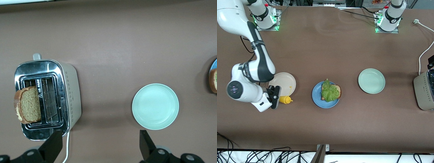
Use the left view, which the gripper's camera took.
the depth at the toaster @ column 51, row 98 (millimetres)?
434 millimetres or so.
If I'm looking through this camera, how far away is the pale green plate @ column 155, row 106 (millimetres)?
That's 569 millimetres.
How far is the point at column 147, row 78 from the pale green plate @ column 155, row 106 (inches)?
5.0 inches or so.
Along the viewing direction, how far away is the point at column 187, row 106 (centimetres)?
It's about 57.4 centimetres away.
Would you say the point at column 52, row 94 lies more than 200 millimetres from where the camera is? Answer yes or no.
Yes
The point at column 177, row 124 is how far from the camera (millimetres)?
It's roughly 578 millimetres from the lens.
